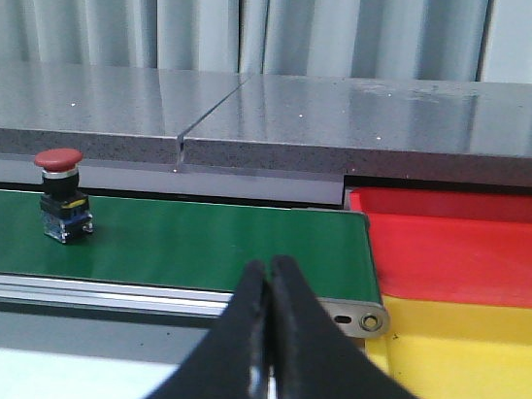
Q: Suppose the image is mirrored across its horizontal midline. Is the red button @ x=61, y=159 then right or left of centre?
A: left
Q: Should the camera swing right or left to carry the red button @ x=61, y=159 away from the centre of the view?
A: right
